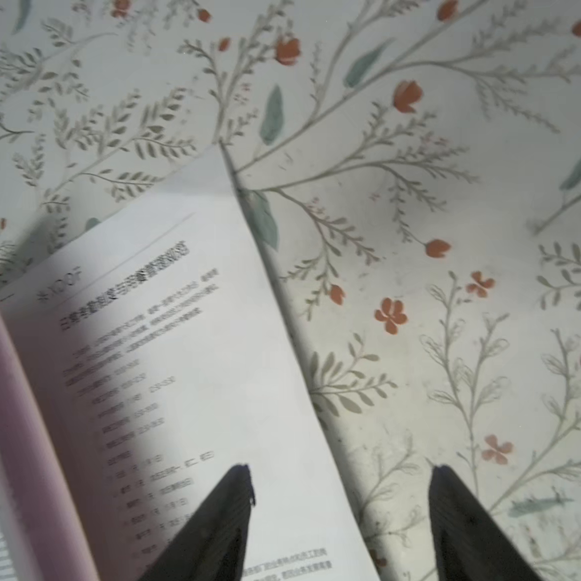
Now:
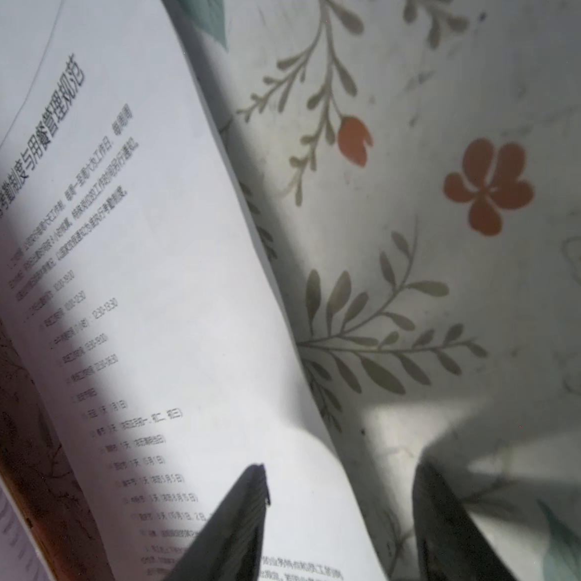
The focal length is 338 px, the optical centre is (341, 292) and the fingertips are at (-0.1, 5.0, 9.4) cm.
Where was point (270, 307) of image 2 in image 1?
[294, 372]
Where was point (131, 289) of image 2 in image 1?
[188, 370]
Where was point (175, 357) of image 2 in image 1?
[216, 413]
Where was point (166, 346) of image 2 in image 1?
[210, 406]
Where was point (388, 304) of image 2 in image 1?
[352, 367]
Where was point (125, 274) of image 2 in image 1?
[186, 360]
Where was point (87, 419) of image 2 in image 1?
[112, 480]
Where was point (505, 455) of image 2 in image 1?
[410, 438]
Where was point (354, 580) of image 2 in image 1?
[335, 552]
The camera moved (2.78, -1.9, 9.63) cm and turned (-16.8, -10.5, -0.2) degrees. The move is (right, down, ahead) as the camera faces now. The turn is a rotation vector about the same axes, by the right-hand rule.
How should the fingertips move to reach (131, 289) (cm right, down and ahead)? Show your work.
Same point in image 1: (188, 370)
Lens distortion: small
With the camera's turn undone = (188, 370) rotated by (16.8, 10.5, 0.2) degrees = (260, 267)
Parallax in x = 260 - 131 = 129 px
Pixels from centre = 260 - 341 = -81 px
Depth = (focal length · move right - pixels from centre · move ahead) / parallax = (338 · 2.78 - (-81) · 9.63) / 129 = (939.64 - (-780.03)) / 129 = 1719.67 / 129 = 13.3 cm
Right of the camera = (x - centre x) · depth / focal length = (131 - 341) · 13.3 / 338 = -8.3 cm
Down from the camera = (y - centre y) · depth / focal length = (289 - 292) · 13.3 / 338 = -0.1 cm
From the fingertips = (right, down, depth) - fingertips = (-8.3, -0.1, 13.3) - (-0.1, 5.0, 9.4) = (-8.2, -5.1, 3.9) cm
Between the fingers? no
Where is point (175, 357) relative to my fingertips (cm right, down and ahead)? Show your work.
Same point in image 1: (216, 413)
Lens distortion: small
With the camera's turn undone = (216, 413) rotated by (16.8, 10.5, 0.2) degrees = (288, 306)
Parallax in x = 288 - 175 = 113 px
Pixels from centre = 288 - 341 = -53 px
Depth = (focal length · move right - pixels from centre · move ahead) / parallax = (338 · 2.78 - (-53) · 9.63) / 113 = (939.64 - (-510.39)) / 113 = 1450.03 / 113 = 12.8 cm
Right of the camera ≈ -6.3 cm
Down from the camera ≈ 2.3 cm
From the fingertips = (right, down, depth) - fingertips = (-6.3, 2.3, 12.8) - (-0.1, 5.0, 9.4) = (-6.2, -2.7, 3.4) cm
Between the fingers? no
